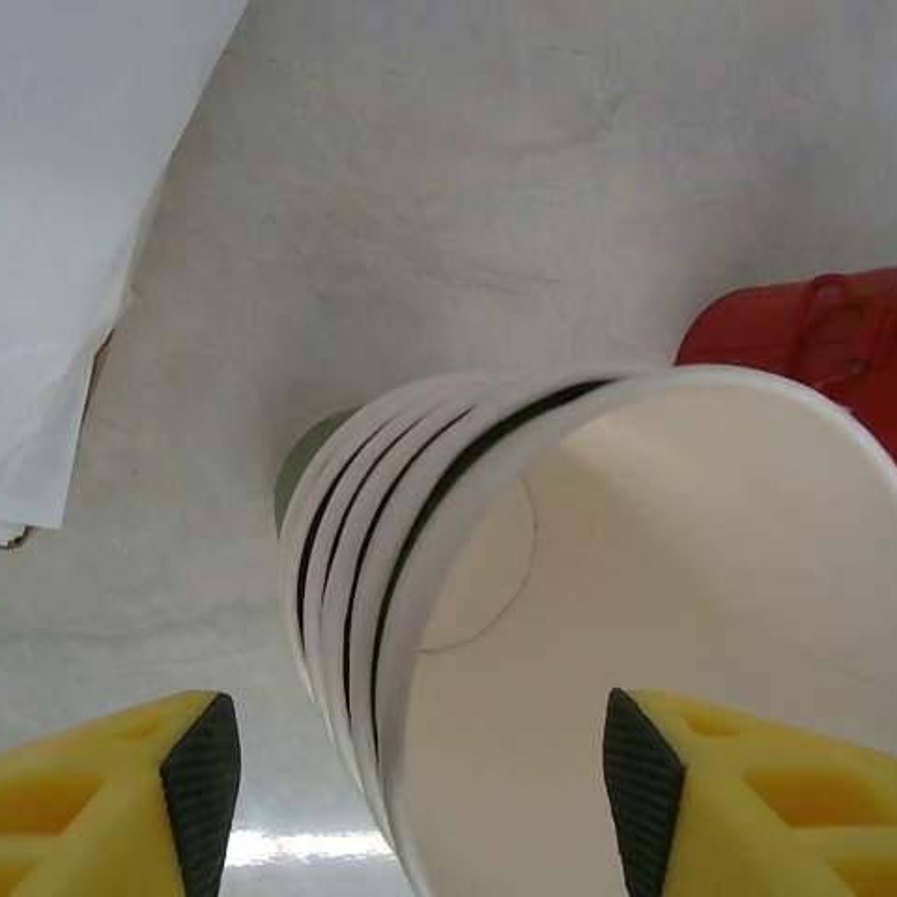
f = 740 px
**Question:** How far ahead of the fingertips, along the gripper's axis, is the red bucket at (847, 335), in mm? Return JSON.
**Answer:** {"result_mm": 157}

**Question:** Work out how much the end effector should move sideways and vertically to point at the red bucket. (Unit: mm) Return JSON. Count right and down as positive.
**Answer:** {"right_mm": 138, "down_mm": -3}

